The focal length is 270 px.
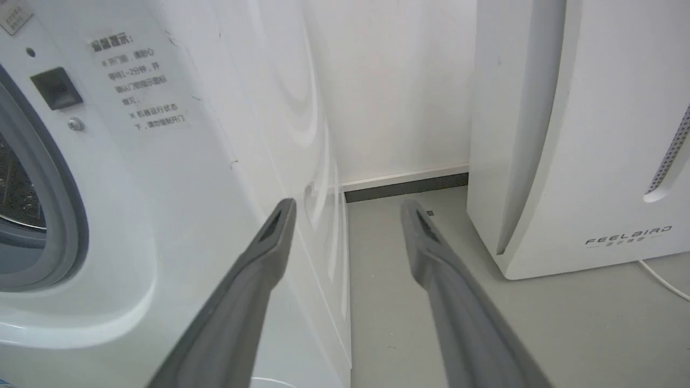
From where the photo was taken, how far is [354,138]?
2.292ft

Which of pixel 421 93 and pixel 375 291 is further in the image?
pixel 421 93

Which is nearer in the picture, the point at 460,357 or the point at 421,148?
the point at 460,357

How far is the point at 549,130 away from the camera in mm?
331

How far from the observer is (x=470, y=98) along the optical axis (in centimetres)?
62.7

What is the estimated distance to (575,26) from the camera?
257mm

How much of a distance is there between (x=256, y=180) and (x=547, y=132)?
363mm

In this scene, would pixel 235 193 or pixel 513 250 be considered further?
pixel 513 250

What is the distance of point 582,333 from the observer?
408 mm

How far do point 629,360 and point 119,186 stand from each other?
0.662 m

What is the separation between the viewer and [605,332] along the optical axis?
0.400 m

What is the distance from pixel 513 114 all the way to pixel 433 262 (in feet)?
1.233

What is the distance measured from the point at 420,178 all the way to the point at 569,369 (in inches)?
19.72

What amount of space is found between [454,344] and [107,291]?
13.58 inches

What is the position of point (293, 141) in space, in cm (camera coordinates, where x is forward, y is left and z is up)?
(29.4, 5.6, 5.7)

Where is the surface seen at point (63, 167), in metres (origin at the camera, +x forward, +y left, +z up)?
(0.186, 0.206, 0.019)

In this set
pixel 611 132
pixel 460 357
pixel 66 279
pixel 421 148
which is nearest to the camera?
pixel 460 357

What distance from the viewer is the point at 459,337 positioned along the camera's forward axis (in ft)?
0.212

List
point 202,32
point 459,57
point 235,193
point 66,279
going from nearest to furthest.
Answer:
point 202,32
point 235,193
point 66,279
point 459,57

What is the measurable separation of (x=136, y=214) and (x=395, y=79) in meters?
0.572

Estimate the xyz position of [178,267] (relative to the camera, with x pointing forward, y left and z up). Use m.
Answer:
(0.208, 0.131, -0.059)

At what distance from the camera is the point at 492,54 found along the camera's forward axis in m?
0.389

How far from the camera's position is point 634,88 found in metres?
0.281
